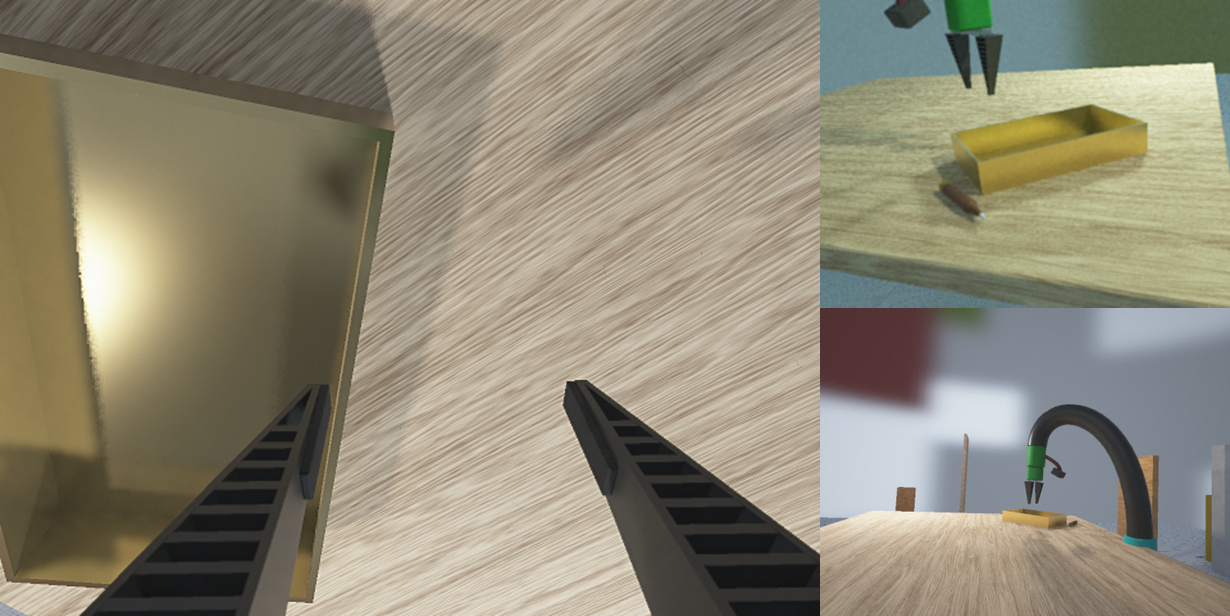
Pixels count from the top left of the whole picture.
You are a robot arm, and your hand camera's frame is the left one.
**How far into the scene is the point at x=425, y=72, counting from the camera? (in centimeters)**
The depth is 17.3 cm.

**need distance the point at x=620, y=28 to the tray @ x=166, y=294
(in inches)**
Close to 7.7 in.

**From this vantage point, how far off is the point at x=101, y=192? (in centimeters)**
The point at x=101, y=192 sits about 18.3 cm away.

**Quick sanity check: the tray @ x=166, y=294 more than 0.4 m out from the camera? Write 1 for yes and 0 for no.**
0

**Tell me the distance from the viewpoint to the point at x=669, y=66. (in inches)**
Depth: 6.9 in.

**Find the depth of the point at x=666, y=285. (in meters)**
The point at x=666, y=285 sits about 0.217 m away.

